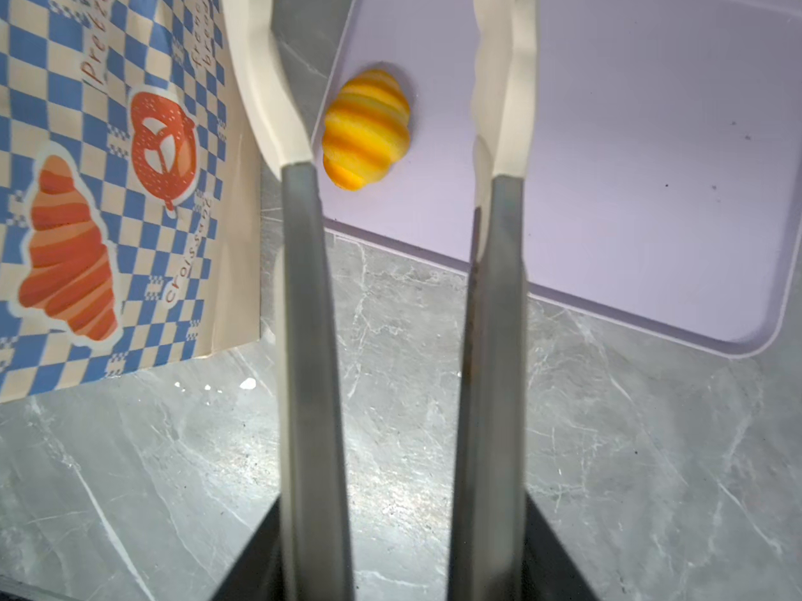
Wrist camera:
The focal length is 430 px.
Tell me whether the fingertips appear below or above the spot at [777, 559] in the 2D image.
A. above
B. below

A

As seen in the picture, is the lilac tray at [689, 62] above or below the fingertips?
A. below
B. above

B

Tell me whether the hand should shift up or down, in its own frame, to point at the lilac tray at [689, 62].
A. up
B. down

A

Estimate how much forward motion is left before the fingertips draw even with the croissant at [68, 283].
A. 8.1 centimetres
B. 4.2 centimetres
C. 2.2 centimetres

A

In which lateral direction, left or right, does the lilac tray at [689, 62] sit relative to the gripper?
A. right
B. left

A

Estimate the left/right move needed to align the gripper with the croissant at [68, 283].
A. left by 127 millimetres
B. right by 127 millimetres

A

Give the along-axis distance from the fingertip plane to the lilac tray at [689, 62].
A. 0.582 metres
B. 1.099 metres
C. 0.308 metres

C

